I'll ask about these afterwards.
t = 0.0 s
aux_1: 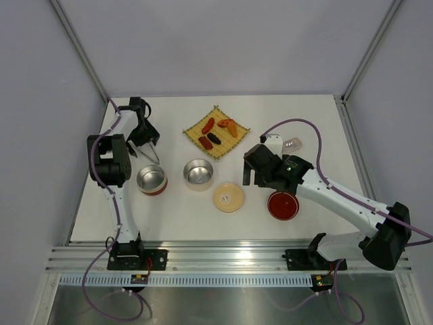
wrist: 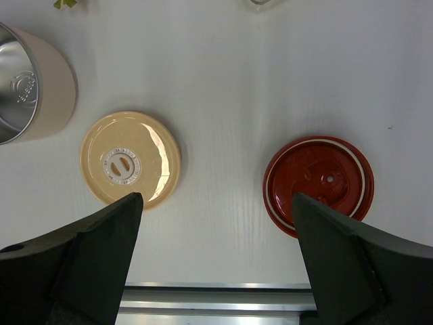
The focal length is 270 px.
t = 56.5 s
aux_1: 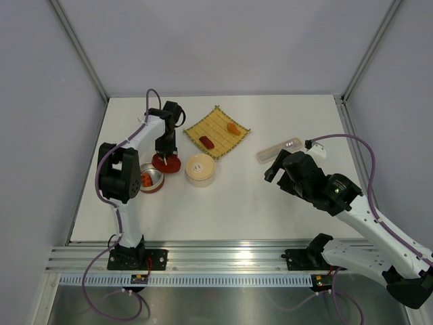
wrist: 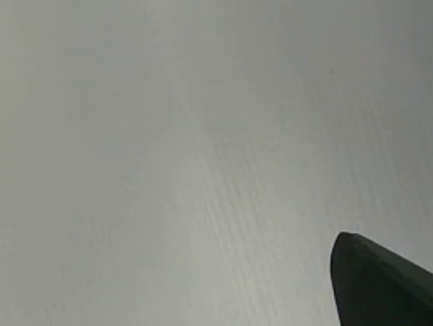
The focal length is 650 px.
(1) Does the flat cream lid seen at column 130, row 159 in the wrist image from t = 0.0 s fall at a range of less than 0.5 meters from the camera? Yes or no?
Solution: yes
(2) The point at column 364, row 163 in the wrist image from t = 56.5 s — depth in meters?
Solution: about 0.328 meters
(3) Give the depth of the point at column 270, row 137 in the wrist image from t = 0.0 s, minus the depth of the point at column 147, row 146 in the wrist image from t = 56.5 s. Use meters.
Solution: -0.076 meters
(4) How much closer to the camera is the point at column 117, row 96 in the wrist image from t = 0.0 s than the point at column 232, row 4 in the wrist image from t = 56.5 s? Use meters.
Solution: 0.047 meters
